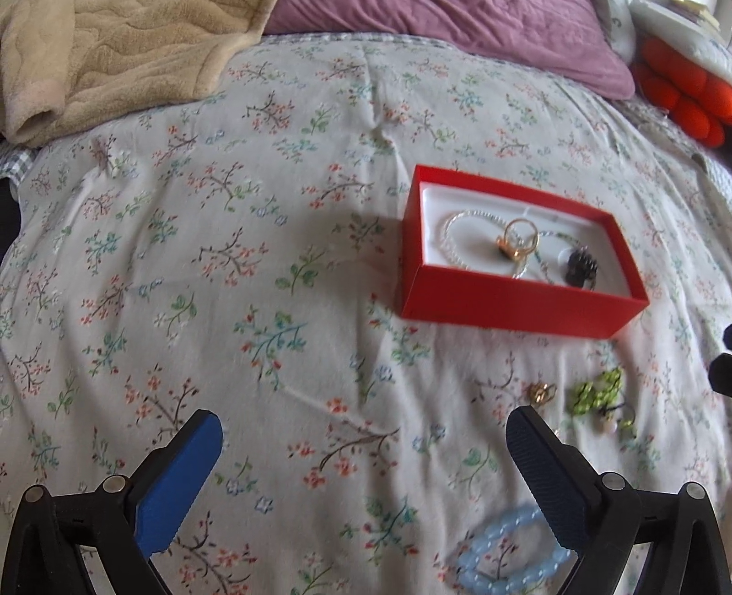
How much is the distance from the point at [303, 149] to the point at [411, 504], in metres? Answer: 0.309 m
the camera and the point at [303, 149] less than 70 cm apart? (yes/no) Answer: yes
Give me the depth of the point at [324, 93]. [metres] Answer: 0.321 m
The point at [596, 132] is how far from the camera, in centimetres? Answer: 35.6 cm
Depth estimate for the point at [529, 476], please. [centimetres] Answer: 8.3 cm
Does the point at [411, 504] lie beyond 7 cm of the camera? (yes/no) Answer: yes
